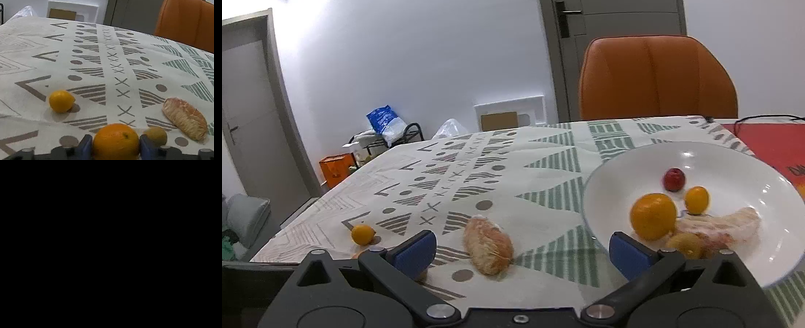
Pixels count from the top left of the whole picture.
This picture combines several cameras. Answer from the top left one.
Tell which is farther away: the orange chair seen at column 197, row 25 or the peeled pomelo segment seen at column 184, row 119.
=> The orange chair.
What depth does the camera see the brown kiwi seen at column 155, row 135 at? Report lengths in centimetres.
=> 17.3 cm.
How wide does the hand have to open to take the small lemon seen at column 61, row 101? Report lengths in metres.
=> 0.027 m.
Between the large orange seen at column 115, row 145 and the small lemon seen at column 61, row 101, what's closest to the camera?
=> The large orange.
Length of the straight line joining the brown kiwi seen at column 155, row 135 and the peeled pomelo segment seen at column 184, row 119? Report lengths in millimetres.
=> 65 mm.
